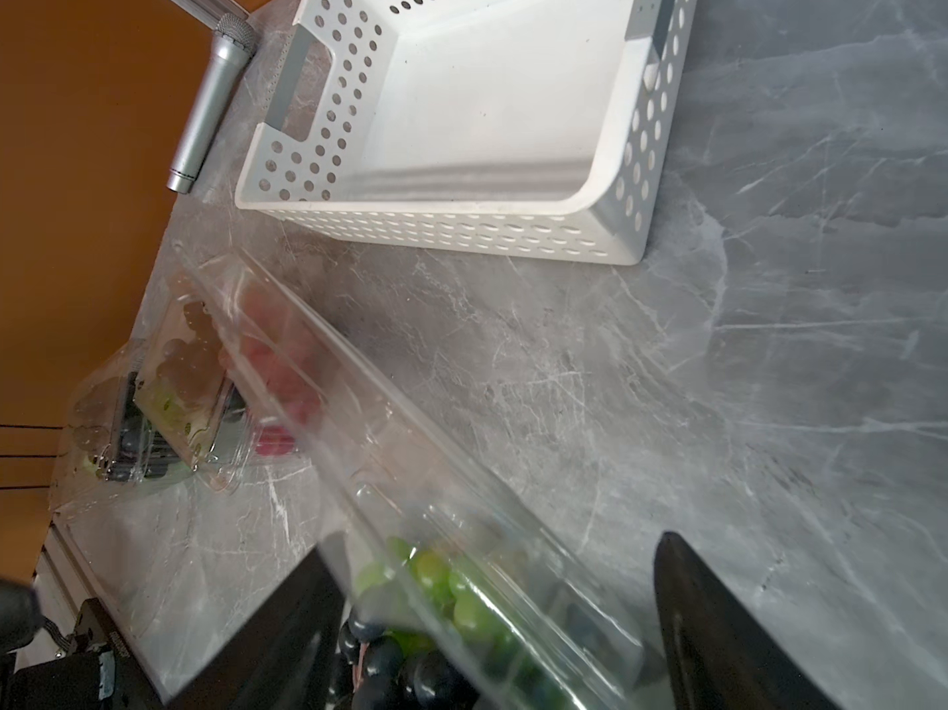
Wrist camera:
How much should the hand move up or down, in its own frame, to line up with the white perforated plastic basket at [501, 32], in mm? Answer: up 108 mm
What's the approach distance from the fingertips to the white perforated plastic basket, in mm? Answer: 323 mm
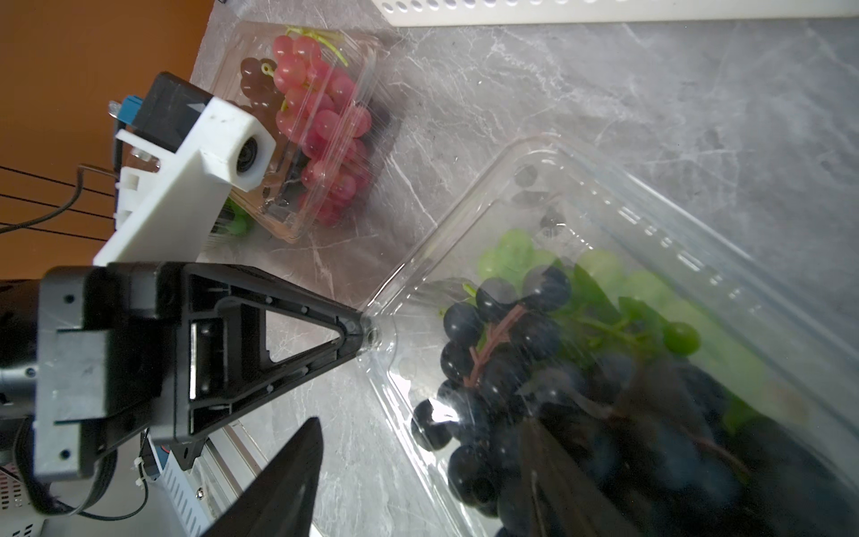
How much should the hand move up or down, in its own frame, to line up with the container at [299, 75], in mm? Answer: up 102 mm
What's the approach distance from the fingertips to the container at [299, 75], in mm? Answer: 175 mm
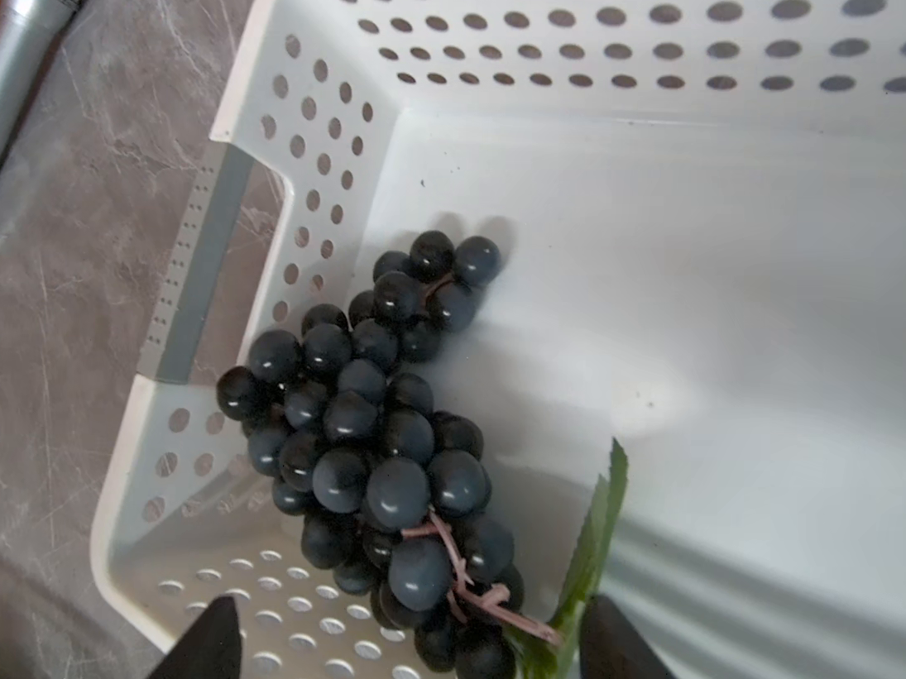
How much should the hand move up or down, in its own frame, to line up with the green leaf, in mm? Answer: down 54 mm
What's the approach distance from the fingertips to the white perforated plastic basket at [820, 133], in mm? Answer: 123 mm
